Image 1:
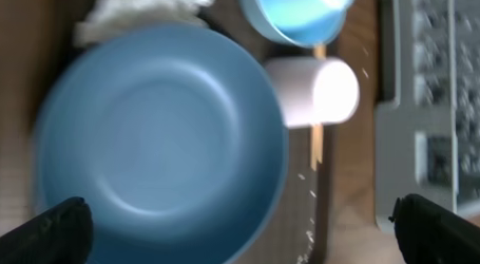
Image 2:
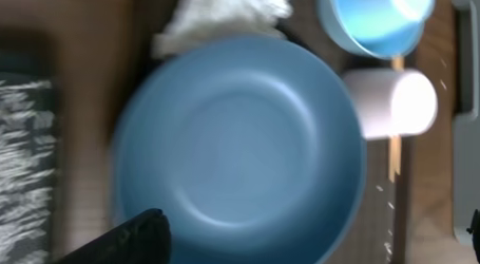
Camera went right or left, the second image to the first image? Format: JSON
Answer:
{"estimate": "right"}
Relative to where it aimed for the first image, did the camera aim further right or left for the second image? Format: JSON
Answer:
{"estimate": "left"}
